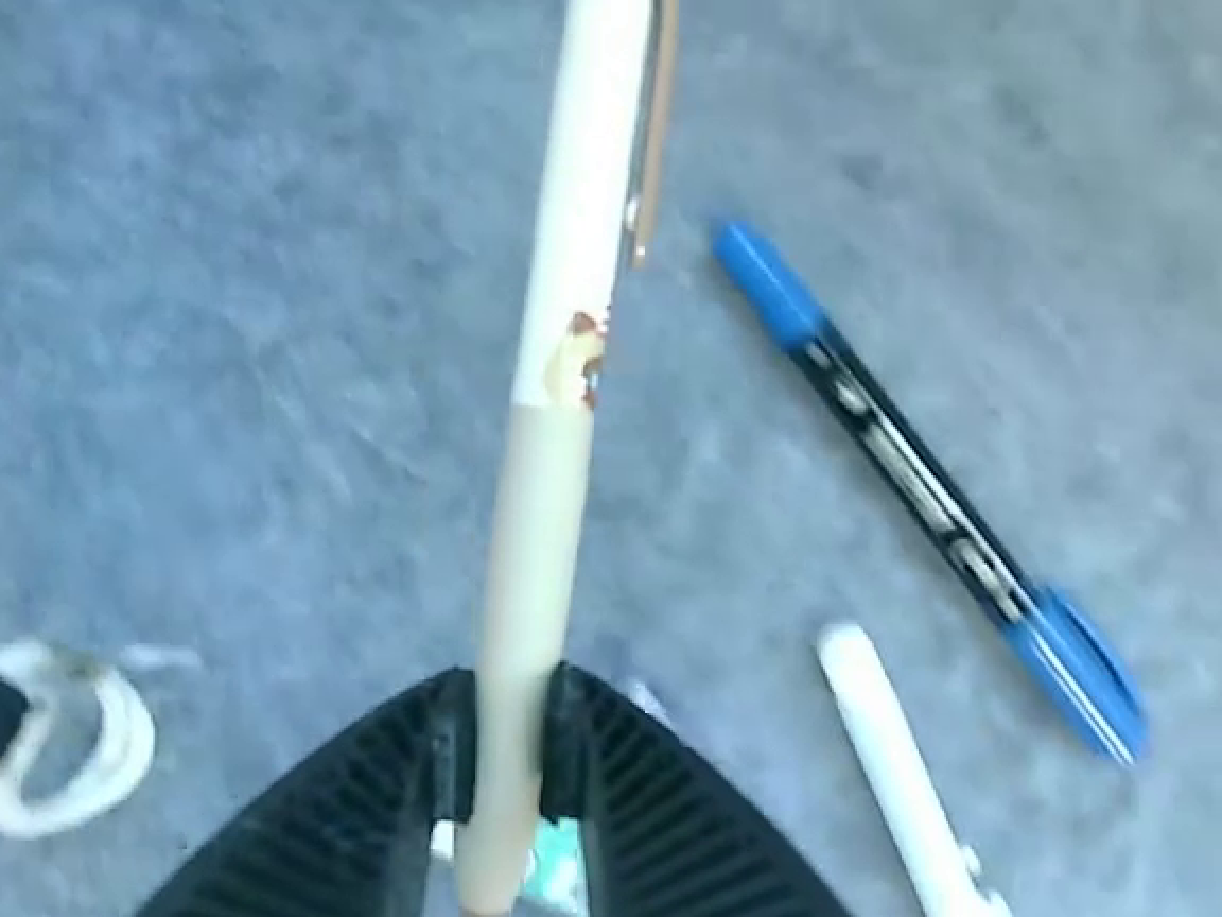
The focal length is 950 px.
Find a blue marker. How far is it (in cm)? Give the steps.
Pixel: (928, 499)
Edge pixels: (734, 224), (1140, 752)
Span in the image = sqrt((1140 - 734)**2 + (752 - 224)**2) = 666 px
Real span ~ 13.8 cm
Distance = focal length * real span / span in the image = 950 * 13.8 / 666 = 19.7 cm
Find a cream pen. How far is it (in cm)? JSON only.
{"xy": [554, 385], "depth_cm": 11.7}
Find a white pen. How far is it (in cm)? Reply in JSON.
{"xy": [906, 818], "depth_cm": 20.9}
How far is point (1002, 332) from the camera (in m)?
0.189
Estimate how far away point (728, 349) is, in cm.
19.1
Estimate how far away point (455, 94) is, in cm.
18.0
